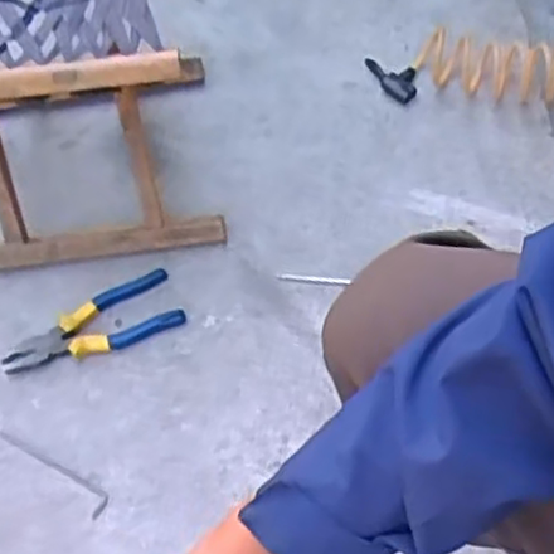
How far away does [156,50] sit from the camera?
74.7 centimetres

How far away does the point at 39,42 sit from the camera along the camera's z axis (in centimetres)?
78.1

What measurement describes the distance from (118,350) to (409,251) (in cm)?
47.0

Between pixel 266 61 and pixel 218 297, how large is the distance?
332 millimetres

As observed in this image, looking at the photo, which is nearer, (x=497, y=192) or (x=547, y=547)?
(x=547, y=547)

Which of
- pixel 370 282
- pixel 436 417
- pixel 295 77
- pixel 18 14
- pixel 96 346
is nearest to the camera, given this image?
pixel 436 417

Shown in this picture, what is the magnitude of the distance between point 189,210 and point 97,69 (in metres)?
0.300

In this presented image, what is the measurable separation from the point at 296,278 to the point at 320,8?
1.280ft

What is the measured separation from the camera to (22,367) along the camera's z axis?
92.1cm

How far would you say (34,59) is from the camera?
76.1 centimetres

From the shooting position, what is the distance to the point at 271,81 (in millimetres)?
1079

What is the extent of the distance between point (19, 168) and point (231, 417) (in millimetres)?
408

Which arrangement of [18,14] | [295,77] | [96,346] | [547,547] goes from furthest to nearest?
1. [295,77]
2. [96,346]
3. [18,14]
4. [547,547]

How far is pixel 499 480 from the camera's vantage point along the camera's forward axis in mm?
393

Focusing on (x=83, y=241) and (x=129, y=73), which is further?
(x=83, y=241)

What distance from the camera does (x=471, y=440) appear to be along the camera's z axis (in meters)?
0.390

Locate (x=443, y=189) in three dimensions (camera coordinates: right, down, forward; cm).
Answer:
(19.6, -10.3, 98.5)

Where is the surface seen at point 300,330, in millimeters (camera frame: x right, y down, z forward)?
(26, 59, 922)

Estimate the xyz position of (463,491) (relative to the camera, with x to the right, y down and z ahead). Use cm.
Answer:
(9.1, 10.4, 39.9)

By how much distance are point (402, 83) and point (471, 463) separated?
72.5 cm

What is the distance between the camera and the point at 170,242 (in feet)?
3.174

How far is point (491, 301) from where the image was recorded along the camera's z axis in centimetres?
42.0

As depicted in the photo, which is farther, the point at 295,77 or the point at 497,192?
the point at 295,77
